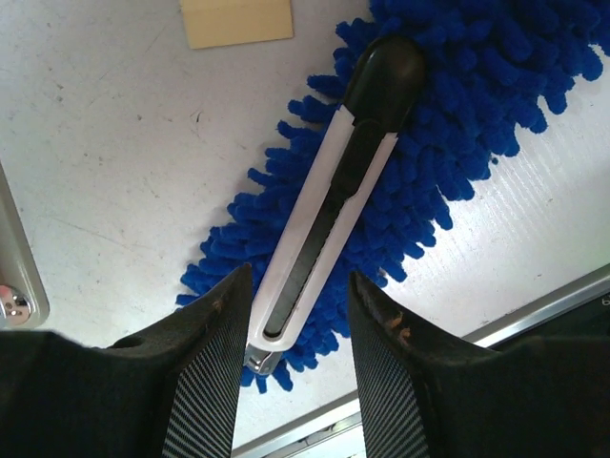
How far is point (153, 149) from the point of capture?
0.204 m

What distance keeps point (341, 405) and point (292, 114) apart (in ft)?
0.606

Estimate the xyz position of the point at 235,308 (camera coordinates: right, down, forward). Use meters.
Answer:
(-0.021, 0.023, 0.115)

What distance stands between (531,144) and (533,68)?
0.171ft

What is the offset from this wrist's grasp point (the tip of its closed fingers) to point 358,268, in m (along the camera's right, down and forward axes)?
(0.028, 0.000, 0.030)

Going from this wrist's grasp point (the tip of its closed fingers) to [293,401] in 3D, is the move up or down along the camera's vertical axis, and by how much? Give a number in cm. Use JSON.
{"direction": "down", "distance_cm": 9.4}

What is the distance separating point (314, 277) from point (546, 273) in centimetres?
13.0

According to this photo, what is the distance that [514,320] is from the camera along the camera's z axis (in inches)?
8.39

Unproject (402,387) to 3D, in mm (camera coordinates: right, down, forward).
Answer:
(18, 28, 69)

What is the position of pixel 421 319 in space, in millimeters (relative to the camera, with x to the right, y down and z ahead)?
(29, 21, 94)

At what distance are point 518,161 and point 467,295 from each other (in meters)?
0.076

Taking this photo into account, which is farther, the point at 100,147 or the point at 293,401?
the point at 293,401

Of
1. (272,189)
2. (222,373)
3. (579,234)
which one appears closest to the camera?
(222,373)

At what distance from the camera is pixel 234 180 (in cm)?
20.5

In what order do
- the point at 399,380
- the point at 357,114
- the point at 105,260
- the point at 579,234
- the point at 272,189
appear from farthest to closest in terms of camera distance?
the point at 105,260 → the point at 579,234 → the point at 272,189 → the point at 357,114 → the point at 399,380

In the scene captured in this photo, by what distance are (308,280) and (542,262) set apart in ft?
0.424

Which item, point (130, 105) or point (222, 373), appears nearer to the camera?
point (222, 373)

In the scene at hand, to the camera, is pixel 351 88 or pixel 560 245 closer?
pixel 351 88

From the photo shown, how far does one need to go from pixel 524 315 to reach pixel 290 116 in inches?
6.68

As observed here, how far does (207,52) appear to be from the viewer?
18.5cm

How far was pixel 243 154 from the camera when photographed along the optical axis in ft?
0.655

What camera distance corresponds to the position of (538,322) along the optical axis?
212mm

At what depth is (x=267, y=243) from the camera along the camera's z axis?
17.7 cm

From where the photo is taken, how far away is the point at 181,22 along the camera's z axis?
18.2 cm

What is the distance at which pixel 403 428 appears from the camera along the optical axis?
0.229 ft

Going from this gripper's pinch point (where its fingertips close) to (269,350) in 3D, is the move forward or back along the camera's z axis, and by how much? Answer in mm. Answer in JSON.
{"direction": "forward", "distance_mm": 39}

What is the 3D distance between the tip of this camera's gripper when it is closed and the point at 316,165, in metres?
0.046
